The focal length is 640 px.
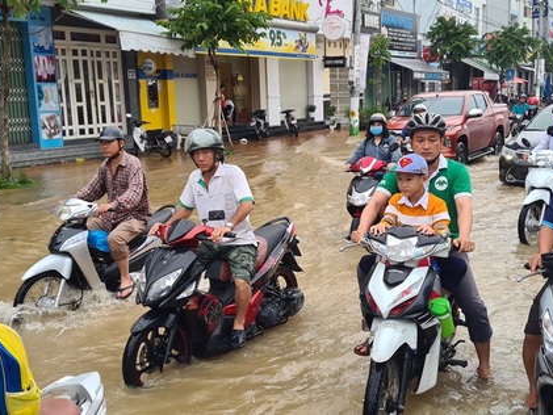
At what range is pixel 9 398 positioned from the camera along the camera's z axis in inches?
86.6

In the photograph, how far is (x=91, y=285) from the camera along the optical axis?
18.1 ft

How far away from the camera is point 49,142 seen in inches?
609

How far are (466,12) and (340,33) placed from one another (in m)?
23.8

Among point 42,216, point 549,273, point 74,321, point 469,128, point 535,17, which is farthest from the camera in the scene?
point 535,17

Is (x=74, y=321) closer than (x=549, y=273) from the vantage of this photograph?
No

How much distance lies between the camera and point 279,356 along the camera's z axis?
4703 mm

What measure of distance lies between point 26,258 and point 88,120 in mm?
10191

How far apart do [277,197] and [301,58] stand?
12.8m

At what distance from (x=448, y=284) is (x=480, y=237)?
4532 mm

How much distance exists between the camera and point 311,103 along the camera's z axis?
25705 millimetres

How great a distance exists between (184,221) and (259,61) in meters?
19.2

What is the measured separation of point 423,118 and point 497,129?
12.8 meters

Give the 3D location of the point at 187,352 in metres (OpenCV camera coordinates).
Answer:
(-0.63, 1.02, 4.53)

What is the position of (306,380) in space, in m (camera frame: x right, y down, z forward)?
(0.20, 1.16, 4.32)

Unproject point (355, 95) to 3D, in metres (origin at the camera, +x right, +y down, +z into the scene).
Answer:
(2.64, -3.75, 21.55)

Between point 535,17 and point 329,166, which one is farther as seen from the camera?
point 535,17

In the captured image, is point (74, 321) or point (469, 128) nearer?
point (74, 321)

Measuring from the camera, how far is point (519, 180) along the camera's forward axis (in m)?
11.7

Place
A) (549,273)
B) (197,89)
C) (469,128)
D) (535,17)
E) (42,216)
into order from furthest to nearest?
(535,17) > (197,89) > (469,128) > (42,216) > (549,273)

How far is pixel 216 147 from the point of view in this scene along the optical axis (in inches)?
180

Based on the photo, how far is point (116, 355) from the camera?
4.77m

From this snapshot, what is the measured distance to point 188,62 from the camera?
20013 mm
